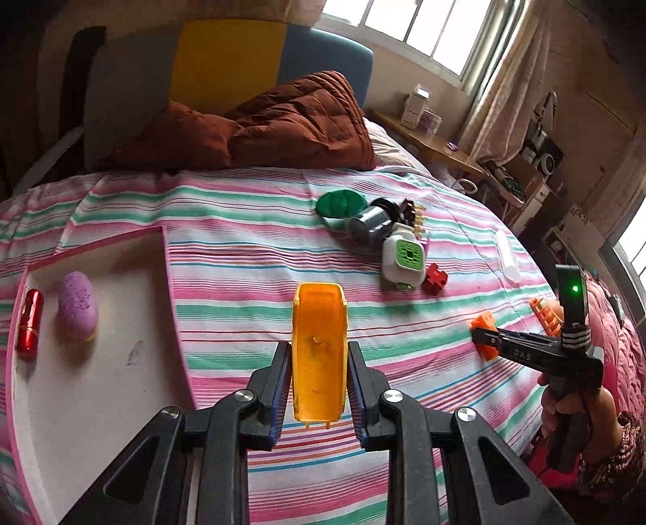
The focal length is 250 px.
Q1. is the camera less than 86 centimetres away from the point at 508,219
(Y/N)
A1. N

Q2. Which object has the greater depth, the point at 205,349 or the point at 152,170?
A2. The point at 152,170

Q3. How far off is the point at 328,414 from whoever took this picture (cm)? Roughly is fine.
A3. About 10 centimetres

